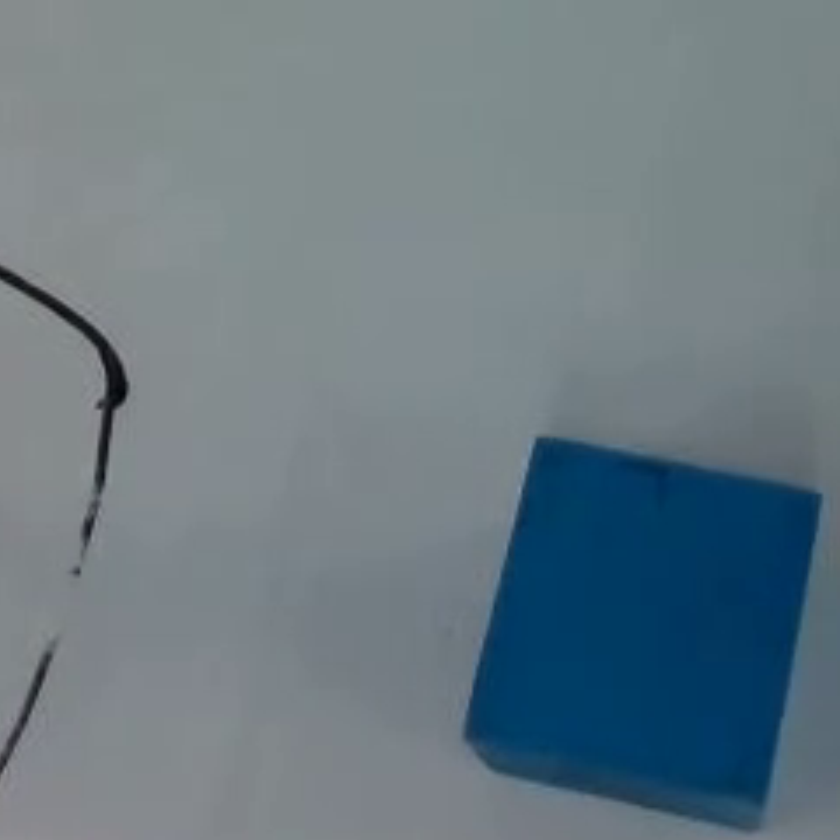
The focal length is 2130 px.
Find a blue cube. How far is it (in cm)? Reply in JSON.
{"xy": [642, 631], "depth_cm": 34.2}
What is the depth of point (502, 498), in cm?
40.7
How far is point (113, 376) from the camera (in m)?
0.424
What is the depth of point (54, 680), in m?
0.400
